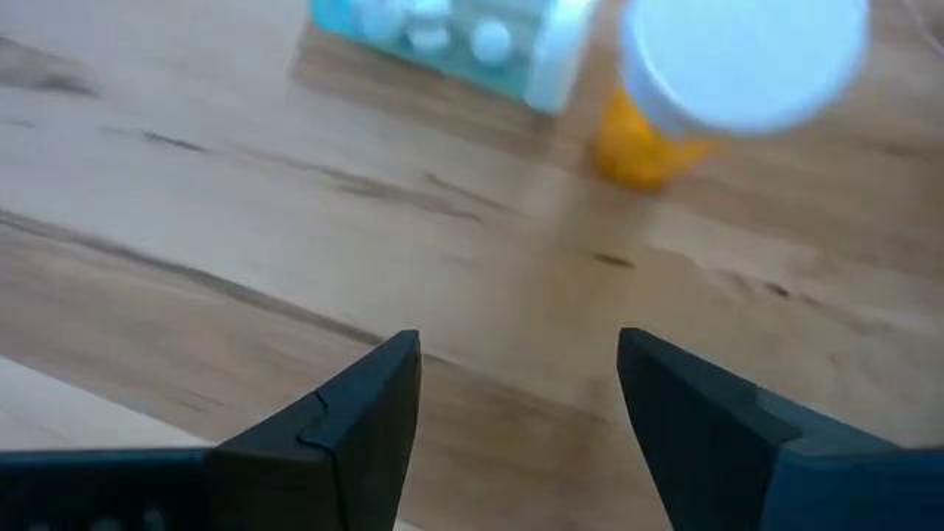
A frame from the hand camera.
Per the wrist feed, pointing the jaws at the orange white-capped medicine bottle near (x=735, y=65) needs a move up.
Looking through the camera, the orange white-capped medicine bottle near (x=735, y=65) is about six centimetres away.
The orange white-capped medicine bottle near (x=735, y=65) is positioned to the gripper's right.
